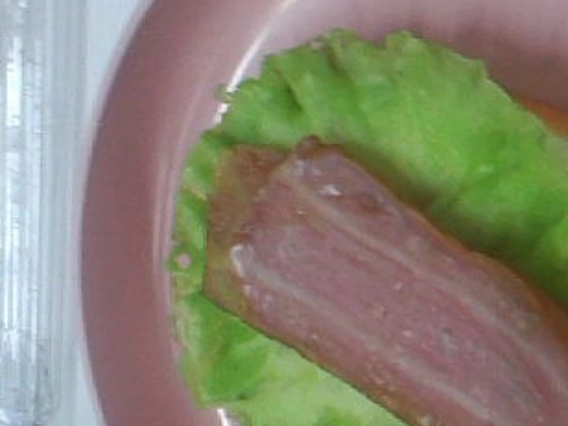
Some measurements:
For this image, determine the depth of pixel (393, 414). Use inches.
8.0

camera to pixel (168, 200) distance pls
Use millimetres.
260

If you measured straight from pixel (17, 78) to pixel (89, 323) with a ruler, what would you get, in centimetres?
9.9

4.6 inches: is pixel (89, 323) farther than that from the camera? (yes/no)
yes

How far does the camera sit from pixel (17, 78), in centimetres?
31.4

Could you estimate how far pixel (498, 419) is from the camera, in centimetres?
18.2

